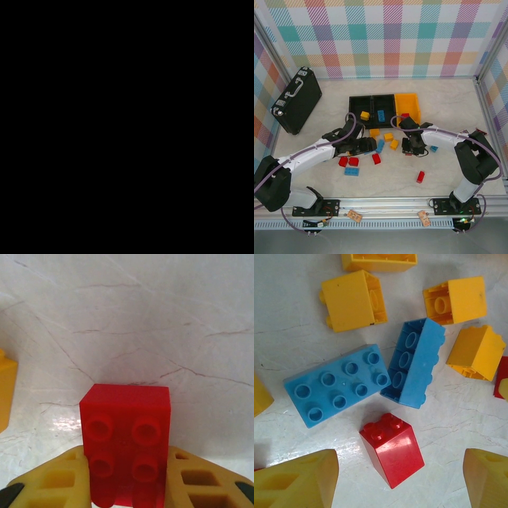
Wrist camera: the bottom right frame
The fingertips would come level with the smaller red brick located at <392, 446> after a forward move of 0.043 m.
Taken left-right from the claw, the smaller red brick located at <392, 446> is located 0.005 m to the left.
